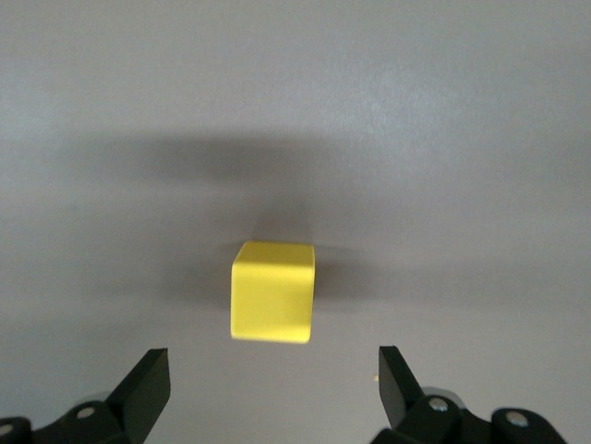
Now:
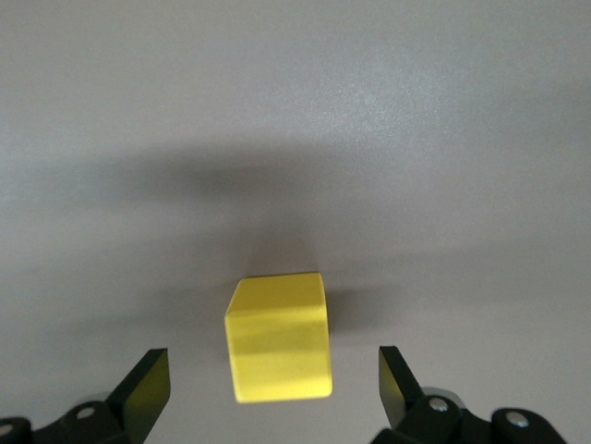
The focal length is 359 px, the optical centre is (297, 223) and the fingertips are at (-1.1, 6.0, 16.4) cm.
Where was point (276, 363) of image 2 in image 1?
[268, 310]
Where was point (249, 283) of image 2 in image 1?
[253, 245]
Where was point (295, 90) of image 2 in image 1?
[315, 89]
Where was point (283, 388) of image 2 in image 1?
[270, 331]
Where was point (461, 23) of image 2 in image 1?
[459, 55]
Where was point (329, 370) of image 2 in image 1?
[309, 321]
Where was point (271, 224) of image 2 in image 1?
[277, 199]
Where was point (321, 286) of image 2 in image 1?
[314, 254]
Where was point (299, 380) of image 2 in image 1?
[284, 326]
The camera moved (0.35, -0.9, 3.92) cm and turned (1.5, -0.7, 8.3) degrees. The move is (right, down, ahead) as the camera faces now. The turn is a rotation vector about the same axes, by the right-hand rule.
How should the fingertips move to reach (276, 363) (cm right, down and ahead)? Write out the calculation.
Match in image 1: (268, 310)
Lens distortion: small
With the camera's turn undone = (268, 310) rotated by (-1.5, 0.7, -8.3) degrees = (286, 323)
Parallax in y = 323 − 363 = -40 px
Pixels from centre = 323 − 223 = 100 px
Depth = (focal length × move down − pixels from centre × move ahead) ÷ parallax = (359 × (-0.9) − 100 × 3.92) ÷ (-40) = (-323.1 − 392) ÷ (-40) = -715.1 ÷ (-40) = 17.9 cm
Right of the camera = (x − centre x) × depth ÷ focal length = (276 − 297) × 17.9 ÷ 359 = -1.0 cm
Down from the camera = (y − centre y) × depth ÷ focal length = (363 − 223) × 17.9 ÷ 359 = 7.0 cm
Offset = (right, down, depth) − fingertips = (-1.0, 7.0, 17.9) − (-1.1, 6.0, 16.4) = (0.1, 1.0, 1.5) cm
Between the fingers? maybe
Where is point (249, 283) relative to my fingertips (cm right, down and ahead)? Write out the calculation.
Match in image 1: (253, 245)
Lens distortion: small
With the camera's turn undone = (253, 245) rotated by (-1.5, 0.7, -8.3) degrees = (262, 260)
Parallax in y = 260 − 283 = -23 px
Pixels from centre = 260 − 223 = 37 px
Depth = (focal length × move down − pixels from centre × move ahead) ÷ parallax = (359 × (-0.9) − 37 × 3.92) ÷ (-23) = (-323.1 − 145.04) ÷ (-23) = -468.14 ÷ (-23) = 20.4 cm
Right of the camera = (x − centre x) × depth ÷ focal length = (249 − 297) × 20.4 ÷ 359 = -2.7 cm
Down from the camera = (y − centre y) × depth ÷ focal length = (283 − 223) × 20.4 ÷ 359 = 3.4 cm
Offset = (right, down, depth) − fingertips = (-2.7, 3.4, 20.4) − (-1.1, 6.0, 16.4) = (-1.6, -2.6, 4.0) cm
Between the fingers? no
